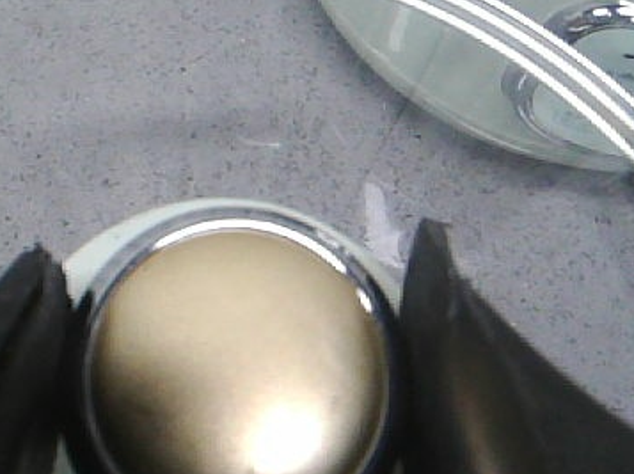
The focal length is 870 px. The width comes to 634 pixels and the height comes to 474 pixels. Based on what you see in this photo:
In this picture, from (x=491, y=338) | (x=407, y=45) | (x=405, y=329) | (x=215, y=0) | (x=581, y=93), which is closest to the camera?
(x=491, y=338)

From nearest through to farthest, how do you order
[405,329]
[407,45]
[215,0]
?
[405,329]
[407,45]
[215,0]

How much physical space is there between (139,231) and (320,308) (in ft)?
0.087

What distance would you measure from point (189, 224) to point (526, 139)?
0.235 m

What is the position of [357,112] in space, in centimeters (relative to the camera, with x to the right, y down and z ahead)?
(1.8, -5.3, 37.1)

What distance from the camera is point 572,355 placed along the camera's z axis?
0.343 metres

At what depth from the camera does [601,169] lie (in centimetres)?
36.0

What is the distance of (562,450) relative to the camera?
81 mm

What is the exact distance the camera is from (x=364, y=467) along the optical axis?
110mm

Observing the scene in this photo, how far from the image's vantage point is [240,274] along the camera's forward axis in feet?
0.378

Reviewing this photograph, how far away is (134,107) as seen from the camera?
0.357 m

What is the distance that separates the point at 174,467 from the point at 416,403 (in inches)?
1.20

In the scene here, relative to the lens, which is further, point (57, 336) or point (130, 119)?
point (130, 119)

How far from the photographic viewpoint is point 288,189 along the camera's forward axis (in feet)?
1.154

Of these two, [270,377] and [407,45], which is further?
[407,45]

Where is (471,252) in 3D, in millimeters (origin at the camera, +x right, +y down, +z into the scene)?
(61, 6, 353)

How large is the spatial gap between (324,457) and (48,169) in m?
0.260

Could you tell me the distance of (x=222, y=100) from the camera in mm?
364

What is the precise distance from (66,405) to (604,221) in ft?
0.981

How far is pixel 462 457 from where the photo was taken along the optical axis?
0.318ft

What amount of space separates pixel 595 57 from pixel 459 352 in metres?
0.201

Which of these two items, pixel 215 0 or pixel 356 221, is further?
pixel 215 0

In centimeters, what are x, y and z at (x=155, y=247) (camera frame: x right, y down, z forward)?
(-2.1, 0.1, 11.5)
